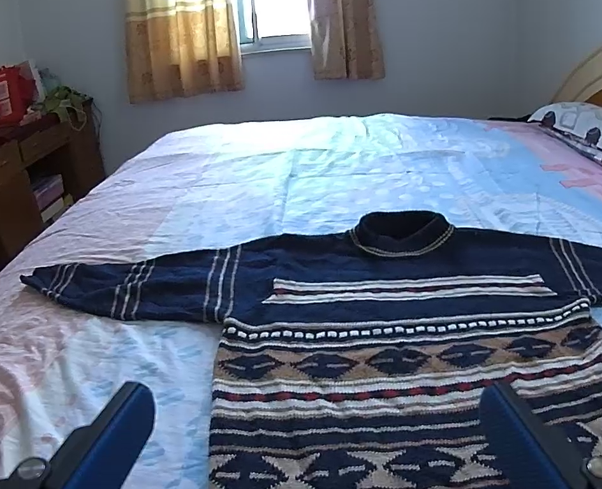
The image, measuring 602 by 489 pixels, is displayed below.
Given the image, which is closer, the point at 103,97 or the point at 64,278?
the point at 64,278

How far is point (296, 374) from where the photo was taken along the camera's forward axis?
0.370m

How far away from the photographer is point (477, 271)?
0.505m

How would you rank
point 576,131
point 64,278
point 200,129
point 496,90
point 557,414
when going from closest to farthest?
point 557,414 < point 64,278 < point 576,131 < point 200,129 < point 496,90

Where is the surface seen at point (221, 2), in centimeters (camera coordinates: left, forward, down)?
(50.0, 203.0, -149.5)

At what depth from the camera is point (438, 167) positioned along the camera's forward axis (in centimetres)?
94.3

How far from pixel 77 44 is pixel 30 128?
89.3cm

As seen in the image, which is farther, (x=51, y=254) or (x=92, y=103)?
(x=92, y=103)

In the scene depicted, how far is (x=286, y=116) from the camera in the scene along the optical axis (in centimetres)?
236.2

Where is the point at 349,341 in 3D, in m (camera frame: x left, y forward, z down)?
(-0.052, 0.408, 0.104)

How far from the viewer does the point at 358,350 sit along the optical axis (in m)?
0.393

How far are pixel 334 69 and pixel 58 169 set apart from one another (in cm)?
179.8

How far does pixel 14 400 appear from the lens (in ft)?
1.095

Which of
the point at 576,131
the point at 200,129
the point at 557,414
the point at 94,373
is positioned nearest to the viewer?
the point at 557,414

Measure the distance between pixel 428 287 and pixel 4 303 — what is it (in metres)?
0.673

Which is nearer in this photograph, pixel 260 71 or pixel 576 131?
pixel 576 131

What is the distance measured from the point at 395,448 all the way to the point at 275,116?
2.315m

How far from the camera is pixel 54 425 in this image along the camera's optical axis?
1.028ft

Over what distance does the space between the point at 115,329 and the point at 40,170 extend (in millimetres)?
2090

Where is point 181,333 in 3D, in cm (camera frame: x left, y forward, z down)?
(14.7, 45.1, 10.7)

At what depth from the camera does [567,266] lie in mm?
497

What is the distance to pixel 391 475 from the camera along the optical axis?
25.7cm

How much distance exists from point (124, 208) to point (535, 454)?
2.903 feet
